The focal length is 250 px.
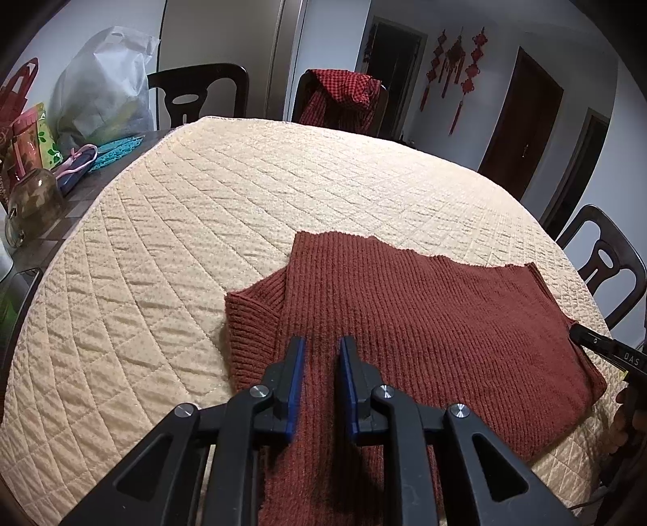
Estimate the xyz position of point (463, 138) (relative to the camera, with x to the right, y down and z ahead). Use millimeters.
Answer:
(1509, -1460, 1988)

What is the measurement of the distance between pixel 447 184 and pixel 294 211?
1.139 feet

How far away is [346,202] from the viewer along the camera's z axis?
0.914ft

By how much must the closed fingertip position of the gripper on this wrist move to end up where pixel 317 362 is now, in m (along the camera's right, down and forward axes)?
(-0.001, 0.009, -0.005)

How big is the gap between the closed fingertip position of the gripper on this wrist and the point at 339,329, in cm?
1.6

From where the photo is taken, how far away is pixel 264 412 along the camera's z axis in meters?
0.073

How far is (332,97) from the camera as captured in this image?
818mm

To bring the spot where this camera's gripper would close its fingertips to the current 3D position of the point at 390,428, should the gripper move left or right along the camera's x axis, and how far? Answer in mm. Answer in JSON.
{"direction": "right", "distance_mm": 22}

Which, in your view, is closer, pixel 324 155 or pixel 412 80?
pixel 324 155

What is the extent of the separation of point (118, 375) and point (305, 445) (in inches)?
4.51

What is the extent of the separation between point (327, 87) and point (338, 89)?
4.9 centimetres

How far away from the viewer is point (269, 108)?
2.889ft

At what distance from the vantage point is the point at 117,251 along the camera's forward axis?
6.63 inches

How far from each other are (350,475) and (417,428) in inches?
2.17

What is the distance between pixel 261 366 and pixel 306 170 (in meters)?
0.289

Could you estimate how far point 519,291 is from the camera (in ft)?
0.662

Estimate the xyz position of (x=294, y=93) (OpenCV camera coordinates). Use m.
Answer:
(-0.113, -0.833, 0.895)

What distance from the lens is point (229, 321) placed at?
0.417 ft

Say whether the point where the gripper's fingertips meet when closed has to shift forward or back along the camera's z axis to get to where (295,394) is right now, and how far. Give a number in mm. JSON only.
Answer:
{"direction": "back", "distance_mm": 48}

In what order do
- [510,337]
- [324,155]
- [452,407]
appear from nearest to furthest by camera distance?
[452,407], [510,337], [324,155]

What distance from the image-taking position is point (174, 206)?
0.224 m

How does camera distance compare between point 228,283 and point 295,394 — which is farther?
point 228,283

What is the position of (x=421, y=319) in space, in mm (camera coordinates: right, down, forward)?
(67, 27, 153)

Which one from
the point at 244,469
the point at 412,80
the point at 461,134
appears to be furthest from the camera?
the point at 412,80

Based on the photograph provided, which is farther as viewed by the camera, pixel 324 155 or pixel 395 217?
pixel 324 155

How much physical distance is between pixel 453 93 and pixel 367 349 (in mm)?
3150

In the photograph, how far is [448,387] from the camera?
118 mm
